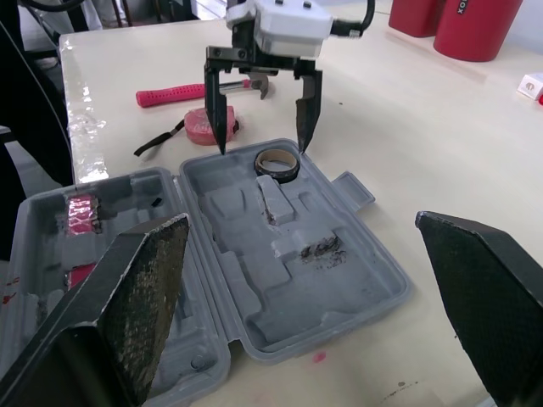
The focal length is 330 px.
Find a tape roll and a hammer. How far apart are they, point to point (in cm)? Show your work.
Tape roll: at (282, 175), depth ~ 30.1 cm
Hammer: at (187, 92), depth ~ 43.1 cm
Difference across the image ~ 16.9 cm
Depth difference = 43.1 - 30.1 = 13.0 cm
Straight-line distance = sqrt(difference across the image**2 + depth difference**2) = sqrt(16.9**2 + 13.0**2) = 21.3 cm
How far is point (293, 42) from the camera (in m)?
0.21
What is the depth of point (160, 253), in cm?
7.8
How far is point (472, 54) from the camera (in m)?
0.52
